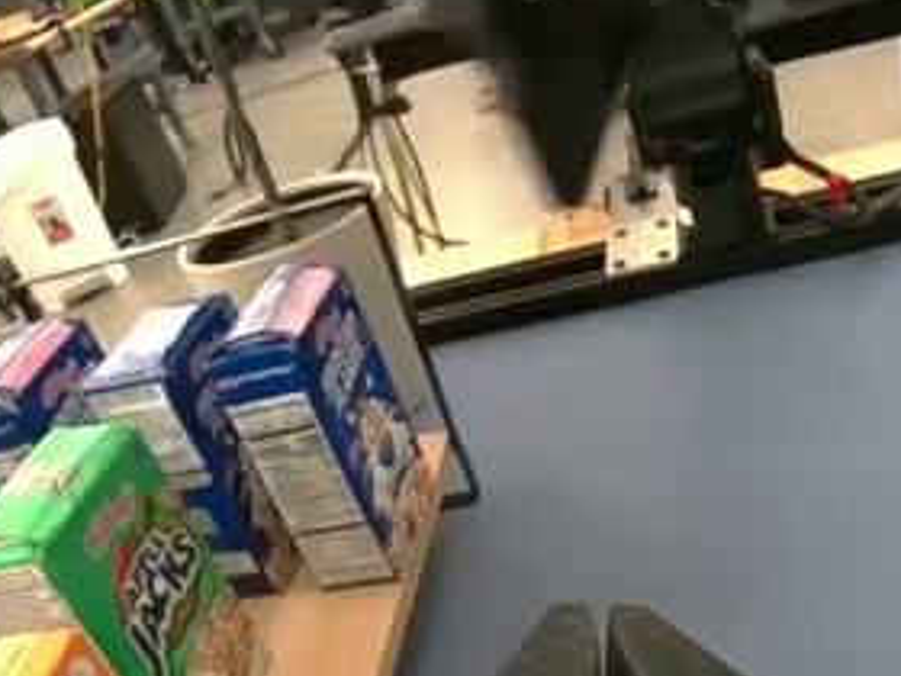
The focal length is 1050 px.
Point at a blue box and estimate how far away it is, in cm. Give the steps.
Location: (307, 391)
Endpoints: (261, 290), (392, 574)
Size in pixels = sqrt((392 - 261)**2 + (574 - 290)**2) = 313 px
Real size ~ 13.0 cm
Distance = focal length * real size / size in pixels = 1050 * 13.0 / 313 = 43.6 cm
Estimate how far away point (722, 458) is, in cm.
53.3
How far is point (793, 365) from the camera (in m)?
0.584
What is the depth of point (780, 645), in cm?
42.0
